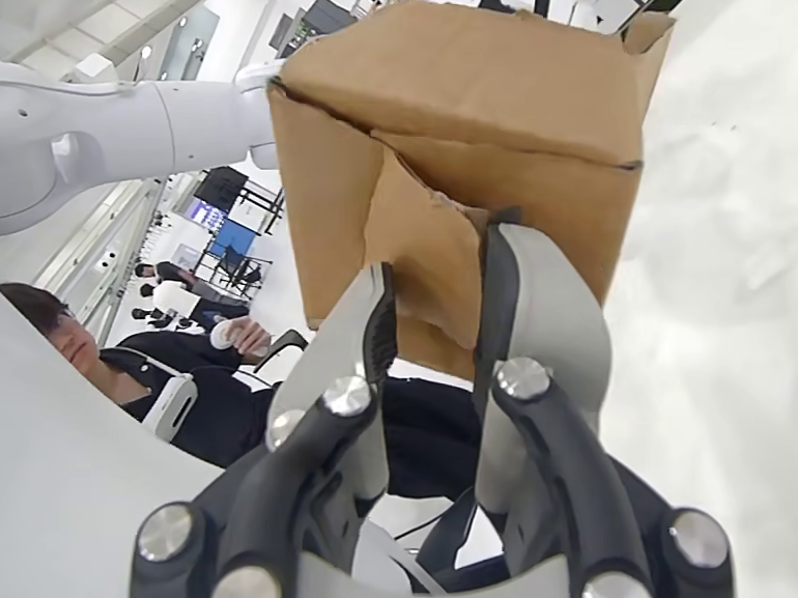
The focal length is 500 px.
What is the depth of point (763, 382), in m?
0.289
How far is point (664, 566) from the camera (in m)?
0.065
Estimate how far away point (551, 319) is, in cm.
9.4
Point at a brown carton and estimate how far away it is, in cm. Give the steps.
Location: (420, 120)
Endpoints: (283, 180), (633, 199)
Apparent size = sqrt((633 - 283)**2 + (199 - 180)**2) = 351 px
Actual size ~ 9.0 cm
Depth = focal length * actual size / apparent size = 500 * 9.0 / 351 = 12.8 cm
